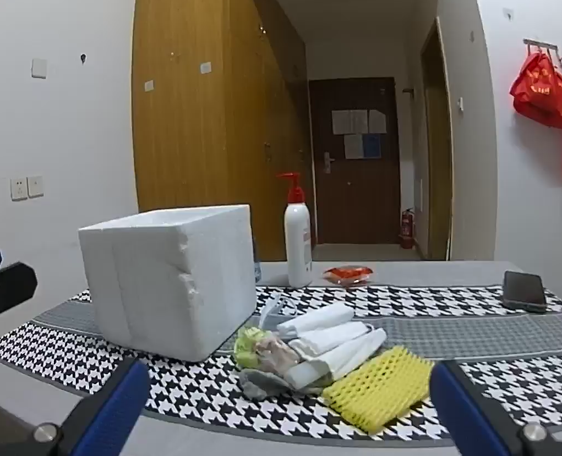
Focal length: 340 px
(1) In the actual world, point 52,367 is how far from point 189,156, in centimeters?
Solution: It's about 149.4 centimeters.
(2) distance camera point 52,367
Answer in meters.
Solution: Its depth is about 0.341 meters.
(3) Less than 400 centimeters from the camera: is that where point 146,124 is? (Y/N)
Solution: Y
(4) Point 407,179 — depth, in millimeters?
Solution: Looks like 3852 millimeters.
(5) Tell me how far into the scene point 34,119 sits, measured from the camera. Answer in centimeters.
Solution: About 109.7 centimeters from the camera.
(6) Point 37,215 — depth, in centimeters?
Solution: About 114.6 centimeters from the camera.
